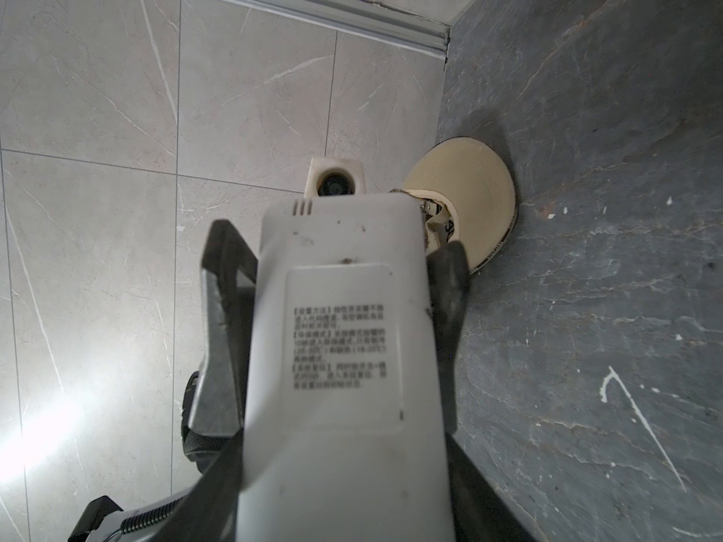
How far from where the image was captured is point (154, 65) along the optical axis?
0.47 meters

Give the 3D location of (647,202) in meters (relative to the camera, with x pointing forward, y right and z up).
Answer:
(0.214, 0.192, 0.043)

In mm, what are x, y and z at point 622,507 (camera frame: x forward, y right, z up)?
(213, 176, -150)

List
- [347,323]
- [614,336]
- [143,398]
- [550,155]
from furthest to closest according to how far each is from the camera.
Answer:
[143,398]
[550,155]
[614,336]
[347,323]

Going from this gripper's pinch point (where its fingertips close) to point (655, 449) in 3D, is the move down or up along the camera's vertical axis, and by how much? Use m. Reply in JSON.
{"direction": "down", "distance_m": 0.054}

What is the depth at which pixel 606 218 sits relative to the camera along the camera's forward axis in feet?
0.79

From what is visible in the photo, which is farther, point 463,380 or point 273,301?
point 463,380

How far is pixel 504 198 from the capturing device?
33.7cm

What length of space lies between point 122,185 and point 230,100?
226 mm

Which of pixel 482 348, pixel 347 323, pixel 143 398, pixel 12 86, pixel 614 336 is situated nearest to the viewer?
pixel 347 323

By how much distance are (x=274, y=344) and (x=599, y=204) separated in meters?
0.27

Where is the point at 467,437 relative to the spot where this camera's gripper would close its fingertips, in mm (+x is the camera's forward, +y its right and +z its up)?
(280, 134, -139)

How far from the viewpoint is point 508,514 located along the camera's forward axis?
0.06 m

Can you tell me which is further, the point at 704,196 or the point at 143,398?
the point at 143,398

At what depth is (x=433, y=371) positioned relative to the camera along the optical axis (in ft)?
0.27

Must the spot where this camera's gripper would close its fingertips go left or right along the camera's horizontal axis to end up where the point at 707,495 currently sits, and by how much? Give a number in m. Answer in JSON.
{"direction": "right", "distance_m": 0.195}

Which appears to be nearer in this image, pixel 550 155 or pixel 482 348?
pixel 550 155

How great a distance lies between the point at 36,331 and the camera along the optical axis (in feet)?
1.64

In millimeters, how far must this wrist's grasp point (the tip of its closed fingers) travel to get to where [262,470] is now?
28

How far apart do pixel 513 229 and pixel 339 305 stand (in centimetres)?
30.2

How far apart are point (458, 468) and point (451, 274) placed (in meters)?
0.05

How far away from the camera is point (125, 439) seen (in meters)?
0.57

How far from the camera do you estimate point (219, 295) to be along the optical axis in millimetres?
71

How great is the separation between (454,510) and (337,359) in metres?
0.04

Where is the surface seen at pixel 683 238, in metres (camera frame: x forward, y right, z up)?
(0.195, 0.195, 0.019)

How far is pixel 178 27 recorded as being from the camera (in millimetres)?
472

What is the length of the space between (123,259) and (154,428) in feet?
1.04
